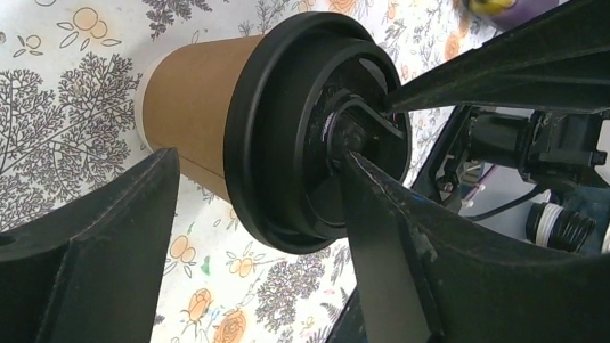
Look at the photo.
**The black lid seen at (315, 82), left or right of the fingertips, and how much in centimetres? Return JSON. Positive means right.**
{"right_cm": 1.7}

